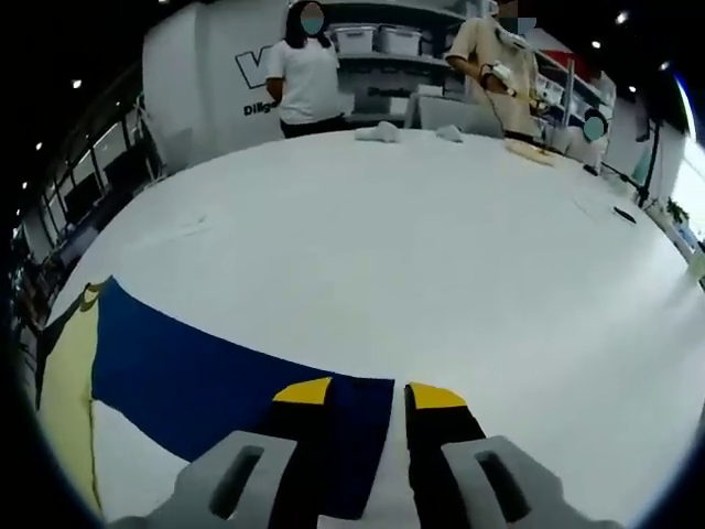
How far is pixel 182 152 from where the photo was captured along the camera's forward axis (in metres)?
1.406

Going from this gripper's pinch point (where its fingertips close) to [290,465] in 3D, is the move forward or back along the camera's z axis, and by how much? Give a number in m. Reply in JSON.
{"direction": "back", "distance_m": 0.082}

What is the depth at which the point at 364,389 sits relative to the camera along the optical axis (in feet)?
0.408

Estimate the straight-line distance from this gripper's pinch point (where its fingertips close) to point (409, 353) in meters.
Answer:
0.024

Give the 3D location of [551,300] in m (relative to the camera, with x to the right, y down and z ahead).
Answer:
(0.170, 0.022, 0.163)

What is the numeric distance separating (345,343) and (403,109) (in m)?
2.082

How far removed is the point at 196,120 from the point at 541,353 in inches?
102.10

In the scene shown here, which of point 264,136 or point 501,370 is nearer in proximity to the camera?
point 501,370

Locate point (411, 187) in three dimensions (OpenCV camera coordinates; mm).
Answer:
(69, -132, 326)

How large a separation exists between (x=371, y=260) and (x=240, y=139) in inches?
100.80

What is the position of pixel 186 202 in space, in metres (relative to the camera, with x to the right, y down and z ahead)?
(-0.389, -0.162, 0.379)

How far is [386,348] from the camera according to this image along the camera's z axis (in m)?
0.147

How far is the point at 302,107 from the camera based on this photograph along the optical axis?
976 millimetres

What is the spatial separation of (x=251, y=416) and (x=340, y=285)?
0.120 m

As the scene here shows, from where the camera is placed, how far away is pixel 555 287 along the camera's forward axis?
0.568 ft

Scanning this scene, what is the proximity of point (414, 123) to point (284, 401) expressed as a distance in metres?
1.546

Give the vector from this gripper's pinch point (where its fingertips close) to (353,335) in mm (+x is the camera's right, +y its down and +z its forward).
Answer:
(-20, -15, 27)

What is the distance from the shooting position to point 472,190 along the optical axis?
1.068 ft

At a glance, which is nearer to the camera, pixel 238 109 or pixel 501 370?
pixel 501 370

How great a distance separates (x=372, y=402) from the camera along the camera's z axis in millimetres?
118

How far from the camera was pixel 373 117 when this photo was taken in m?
1.547

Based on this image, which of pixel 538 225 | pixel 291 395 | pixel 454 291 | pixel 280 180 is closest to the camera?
pixel 291 395

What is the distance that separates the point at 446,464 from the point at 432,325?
0.376 ft

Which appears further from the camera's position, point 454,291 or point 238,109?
point 238,109

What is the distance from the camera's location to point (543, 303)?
0.161 meters

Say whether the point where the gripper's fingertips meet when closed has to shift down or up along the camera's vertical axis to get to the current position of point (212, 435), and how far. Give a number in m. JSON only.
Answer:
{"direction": "down", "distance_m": 0.046}

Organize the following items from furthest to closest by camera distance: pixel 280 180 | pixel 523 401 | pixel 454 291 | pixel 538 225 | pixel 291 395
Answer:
1. pixel 280 180
2. pixel 538 225
3. pixel 454 291
4. pixel 523 401
5. pixel 291 395
